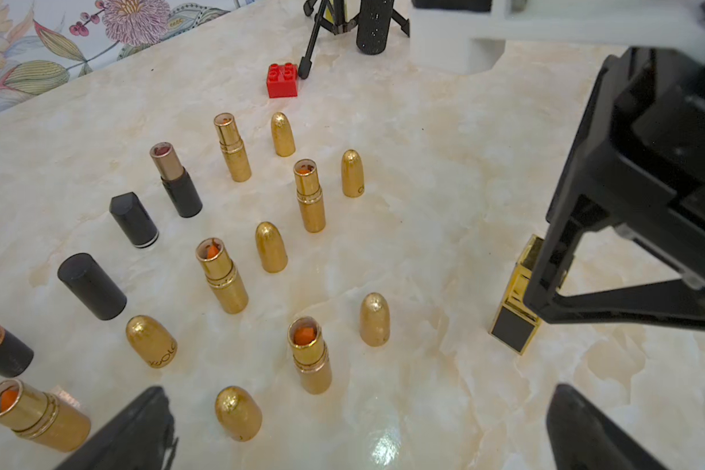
the gold lipstick at (223,276) distance (gripper tips):
168 mm
